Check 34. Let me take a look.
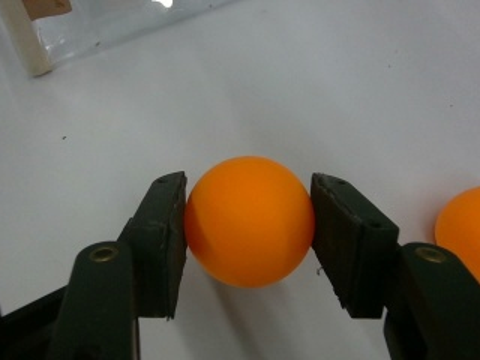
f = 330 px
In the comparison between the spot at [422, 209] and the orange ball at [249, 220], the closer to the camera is the orange ball at [249, 220].
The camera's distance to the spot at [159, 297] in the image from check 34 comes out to 69 mm.
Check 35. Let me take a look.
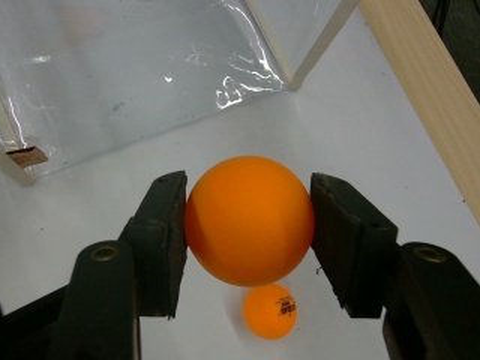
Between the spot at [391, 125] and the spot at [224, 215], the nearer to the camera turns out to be the spot at [224, 215].
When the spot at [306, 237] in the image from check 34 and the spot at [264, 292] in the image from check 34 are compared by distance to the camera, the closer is the spot at [306, 237] in the image from check 34.
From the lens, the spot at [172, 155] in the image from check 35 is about 271 mm away.
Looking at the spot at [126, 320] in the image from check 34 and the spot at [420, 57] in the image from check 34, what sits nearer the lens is the spot at [126, 320] in the image from check 34.
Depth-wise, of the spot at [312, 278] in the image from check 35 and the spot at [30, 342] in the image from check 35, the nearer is the spot at [30, 342] in the image from check 35.
